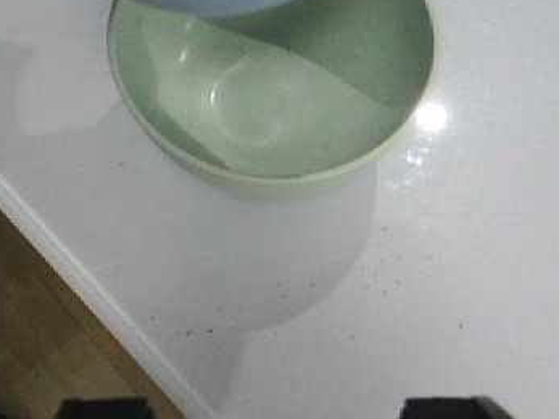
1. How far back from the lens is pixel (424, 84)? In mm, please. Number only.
313
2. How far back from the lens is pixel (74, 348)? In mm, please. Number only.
1106
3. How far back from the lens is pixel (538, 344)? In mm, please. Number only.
342
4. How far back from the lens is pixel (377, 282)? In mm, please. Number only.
348
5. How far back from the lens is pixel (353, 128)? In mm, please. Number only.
357
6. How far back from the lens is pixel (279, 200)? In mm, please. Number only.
360
